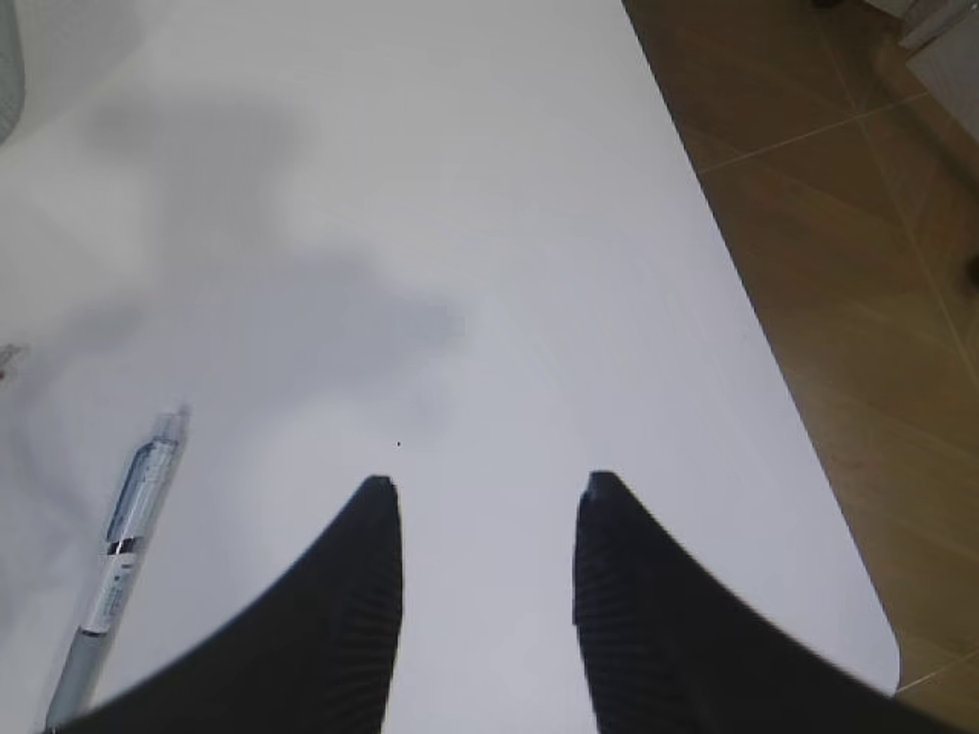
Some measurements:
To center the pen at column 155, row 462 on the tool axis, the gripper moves 14.1 centimeters left and 11.3 centimeters down.
